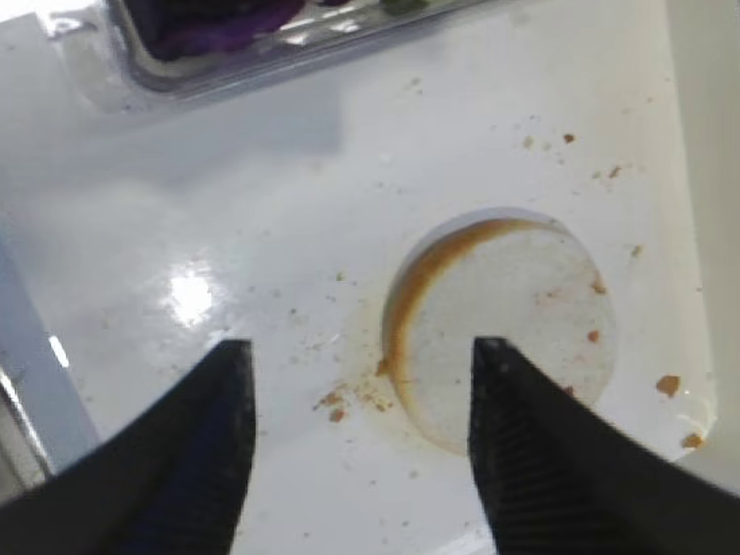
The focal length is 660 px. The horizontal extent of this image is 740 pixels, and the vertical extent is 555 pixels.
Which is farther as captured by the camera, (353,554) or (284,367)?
(353,554)

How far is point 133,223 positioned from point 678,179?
198 millimetres

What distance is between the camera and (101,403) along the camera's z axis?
20.9cm

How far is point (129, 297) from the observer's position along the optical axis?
0.660 feet

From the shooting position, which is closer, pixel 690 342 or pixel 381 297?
pixel 381 297

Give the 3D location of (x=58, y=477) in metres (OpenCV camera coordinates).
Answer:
(-0.035, 0.022, 0.075)

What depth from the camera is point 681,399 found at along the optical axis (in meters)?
0.290

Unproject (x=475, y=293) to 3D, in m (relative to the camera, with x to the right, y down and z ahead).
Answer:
(0.038, 0.006, 0.239)

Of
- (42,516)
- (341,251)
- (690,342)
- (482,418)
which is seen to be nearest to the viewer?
(42,516)

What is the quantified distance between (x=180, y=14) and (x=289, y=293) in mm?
92

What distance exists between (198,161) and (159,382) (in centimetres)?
7.2

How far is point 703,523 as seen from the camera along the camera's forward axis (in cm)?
6.4

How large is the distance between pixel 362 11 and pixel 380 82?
0.022 metres

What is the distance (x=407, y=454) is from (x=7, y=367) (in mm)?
139

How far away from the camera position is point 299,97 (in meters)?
0.199

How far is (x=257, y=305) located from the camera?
215 millimetres

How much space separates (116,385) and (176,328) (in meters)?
0.025

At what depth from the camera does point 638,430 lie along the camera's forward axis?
0.287 m

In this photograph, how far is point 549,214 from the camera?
24.1 cm

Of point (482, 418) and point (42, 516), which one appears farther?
point (482, 418)

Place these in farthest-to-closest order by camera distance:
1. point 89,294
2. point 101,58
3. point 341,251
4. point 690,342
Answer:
point 690,342 → point 341,251 → point 89,294 → point 101,58

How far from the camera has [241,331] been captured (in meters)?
0.216

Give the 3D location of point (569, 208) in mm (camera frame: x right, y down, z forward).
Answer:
(73, -25, 242)
